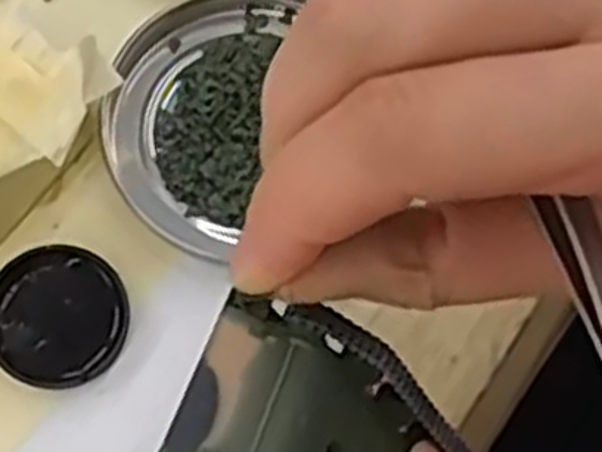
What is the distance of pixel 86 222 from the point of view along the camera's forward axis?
28.2 centimetres

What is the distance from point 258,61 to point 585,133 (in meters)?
0.150

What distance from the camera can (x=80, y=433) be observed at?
0.266 m

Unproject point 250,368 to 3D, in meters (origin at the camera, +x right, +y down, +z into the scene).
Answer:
(-0.009, 0.024, 0.182)

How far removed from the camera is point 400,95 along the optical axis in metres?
0.158

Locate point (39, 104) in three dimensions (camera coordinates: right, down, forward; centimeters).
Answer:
(-6.3, -2.9, 25.6)

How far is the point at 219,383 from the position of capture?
0.588 feet

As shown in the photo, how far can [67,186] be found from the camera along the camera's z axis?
0.285 m

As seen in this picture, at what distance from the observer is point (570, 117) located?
156 millimetres

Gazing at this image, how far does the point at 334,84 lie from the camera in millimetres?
164

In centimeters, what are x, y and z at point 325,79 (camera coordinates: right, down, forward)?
(0.3, -2.2, 16.4)

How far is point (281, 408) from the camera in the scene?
0.179 m

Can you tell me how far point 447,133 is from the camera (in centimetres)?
15.6

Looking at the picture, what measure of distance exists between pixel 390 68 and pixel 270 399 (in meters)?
0.058
